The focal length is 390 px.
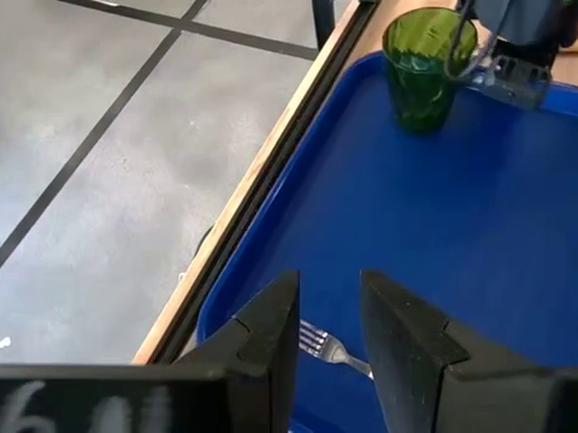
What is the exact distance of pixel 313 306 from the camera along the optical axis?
40.1 centimetres

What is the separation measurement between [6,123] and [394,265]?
2185 millimetres

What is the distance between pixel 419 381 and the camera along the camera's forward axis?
6.7 centimetres

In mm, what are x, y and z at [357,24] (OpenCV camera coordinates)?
(98, -276, 558)

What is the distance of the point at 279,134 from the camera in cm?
49.3

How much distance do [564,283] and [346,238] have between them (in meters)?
0.21

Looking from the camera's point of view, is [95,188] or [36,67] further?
[36,67]

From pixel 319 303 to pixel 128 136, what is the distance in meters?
1.58

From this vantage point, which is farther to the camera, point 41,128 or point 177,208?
point 41,128

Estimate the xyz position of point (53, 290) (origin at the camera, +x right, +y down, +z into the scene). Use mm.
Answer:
(-878, 277, 1462)

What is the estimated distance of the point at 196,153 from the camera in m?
1.61

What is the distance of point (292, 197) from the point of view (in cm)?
46.1

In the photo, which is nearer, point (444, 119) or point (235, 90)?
point (444, 119)

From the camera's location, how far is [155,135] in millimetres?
1698

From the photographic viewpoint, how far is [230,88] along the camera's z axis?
1733 mm

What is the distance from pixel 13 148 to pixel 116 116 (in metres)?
0.52

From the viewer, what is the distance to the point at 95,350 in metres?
1.33

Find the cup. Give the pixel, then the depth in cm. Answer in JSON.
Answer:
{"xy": [422, 66], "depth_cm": 41.6}
